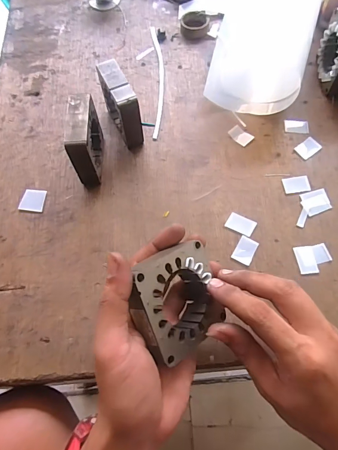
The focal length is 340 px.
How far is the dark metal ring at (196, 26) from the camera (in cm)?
50.2
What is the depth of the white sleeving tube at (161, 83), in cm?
46.4
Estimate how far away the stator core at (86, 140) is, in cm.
37.7
